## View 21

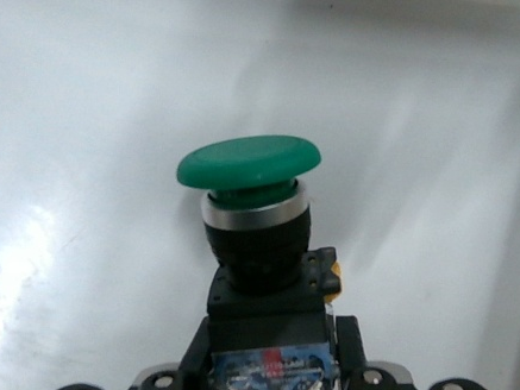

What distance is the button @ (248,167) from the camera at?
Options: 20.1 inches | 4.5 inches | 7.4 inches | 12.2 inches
4.5 inches
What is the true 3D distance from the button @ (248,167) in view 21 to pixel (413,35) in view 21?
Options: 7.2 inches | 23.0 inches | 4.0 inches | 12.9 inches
4.0 inches
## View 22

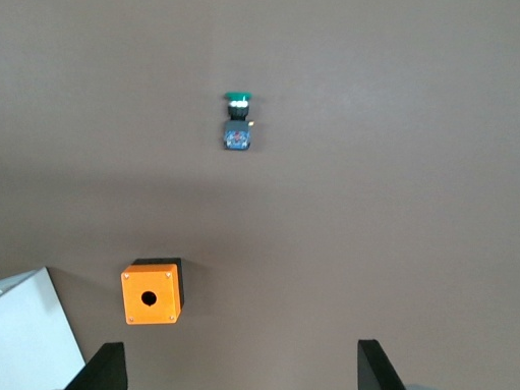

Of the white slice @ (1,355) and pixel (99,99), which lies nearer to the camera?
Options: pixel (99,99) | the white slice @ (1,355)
the white slice @ (1,355)
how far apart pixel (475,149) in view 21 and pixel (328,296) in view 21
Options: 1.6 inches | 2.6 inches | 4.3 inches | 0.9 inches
4.3 inches
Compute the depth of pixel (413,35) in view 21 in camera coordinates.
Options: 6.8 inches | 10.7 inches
6.8 inches
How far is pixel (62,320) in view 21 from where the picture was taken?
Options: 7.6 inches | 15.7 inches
7.6 inches
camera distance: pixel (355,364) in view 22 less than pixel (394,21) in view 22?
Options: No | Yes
No
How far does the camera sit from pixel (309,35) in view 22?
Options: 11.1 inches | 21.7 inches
21.7 inches
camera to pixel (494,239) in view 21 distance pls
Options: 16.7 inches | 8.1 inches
8.1 inches
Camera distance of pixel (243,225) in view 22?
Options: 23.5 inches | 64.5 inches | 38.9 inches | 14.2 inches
23.5 inches
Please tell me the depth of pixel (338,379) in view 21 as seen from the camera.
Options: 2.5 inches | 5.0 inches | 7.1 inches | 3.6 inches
5.0 inches
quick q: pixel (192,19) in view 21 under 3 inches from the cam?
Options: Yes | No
No
